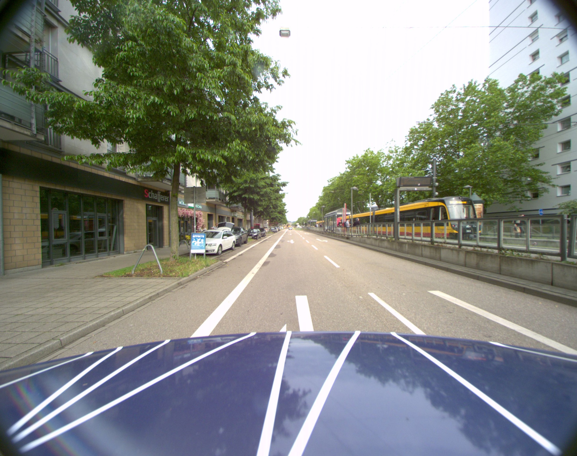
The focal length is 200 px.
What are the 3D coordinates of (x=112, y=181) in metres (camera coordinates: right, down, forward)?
(-8.75, -2.40, 10.04)

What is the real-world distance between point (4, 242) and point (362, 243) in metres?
16.7

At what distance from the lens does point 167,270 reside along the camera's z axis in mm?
7395

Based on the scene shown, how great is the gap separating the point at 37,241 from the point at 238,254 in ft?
27.1

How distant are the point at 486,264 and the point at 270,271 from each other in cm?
653

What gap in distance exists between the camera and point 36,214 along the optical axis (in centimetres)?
717

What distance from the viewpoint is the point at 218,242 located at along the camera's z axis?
38.8ft

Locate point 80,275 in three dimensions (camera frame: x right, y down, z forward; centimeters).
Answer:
(-715, 155, 693)

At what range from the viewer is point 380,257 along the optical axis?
10100 millimetres

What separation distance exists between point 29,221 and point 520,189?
42985 mm

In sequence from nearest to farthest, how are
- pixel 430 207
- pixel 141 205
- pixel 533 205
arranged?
pixel 141 205 → pixel 430 207 → pixel 533 205

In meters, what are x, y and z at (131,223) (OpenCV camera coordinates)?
(-8.93, -0.40, 11.43)

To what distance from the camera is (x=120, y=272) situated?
7297 millimetres

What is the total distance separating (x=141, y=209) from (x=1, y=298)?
27.2 feet

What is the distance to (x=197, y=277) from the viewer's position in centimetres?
678

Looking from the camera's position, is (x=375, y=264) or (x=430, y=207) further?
(x=430, y=207)

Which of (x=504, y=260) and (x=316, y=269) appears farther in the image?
(x=316, y=269)

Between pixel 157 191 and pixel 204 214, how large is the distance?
7522 mm

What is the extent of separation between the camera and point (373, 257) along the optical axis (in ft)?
32.9

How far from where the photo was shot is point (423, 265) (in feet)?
24.0

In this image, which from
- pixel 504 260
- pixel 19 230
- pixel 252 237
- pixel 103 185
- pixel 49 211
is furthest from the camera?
pixel 252 237

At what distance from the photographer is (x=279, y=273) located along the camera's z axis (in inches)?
294
